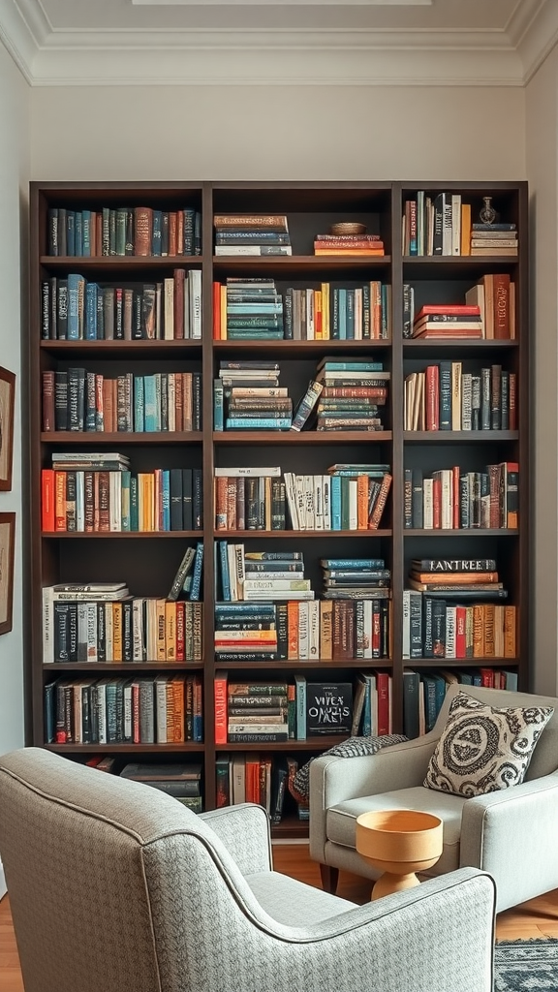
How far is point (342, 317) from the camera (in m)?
3.50
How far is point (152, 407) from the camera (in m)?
3.48
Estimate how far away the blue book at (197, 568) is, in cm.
348.6
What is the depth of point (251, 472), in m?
3.50
